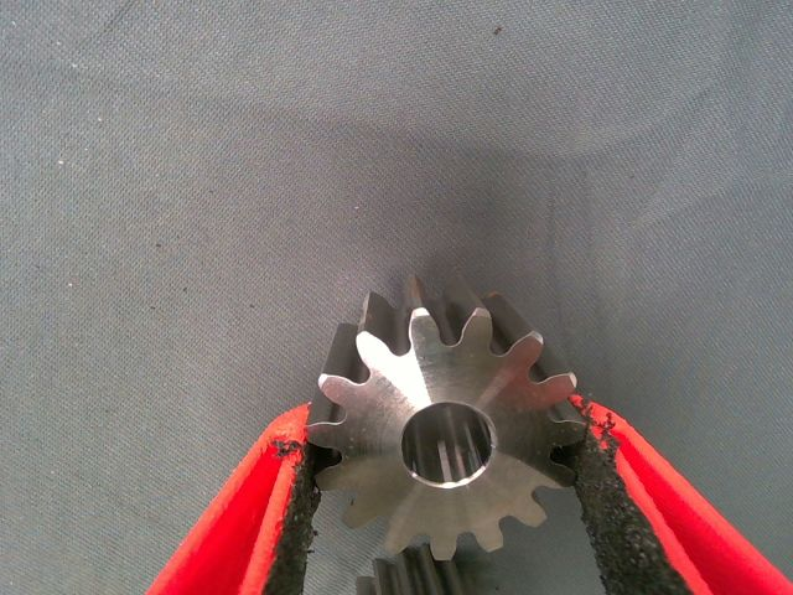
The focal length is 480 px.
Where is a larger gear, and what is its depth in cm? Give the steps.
Pixel: (444, 449)
Opposite edges: (422, 534), (474, 296)
Apparent size = √((474 - 422)² + (534 - 296)²) = 244 px
True size ≈ 4.3 cm
Distance = focal length · true size / apparent size = 480 · 4.3 / 244 = 8.5 cm
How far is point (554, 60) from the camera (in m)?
0.125
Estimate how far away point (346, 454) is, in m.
0.080
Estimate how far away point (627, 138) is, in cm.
13.4
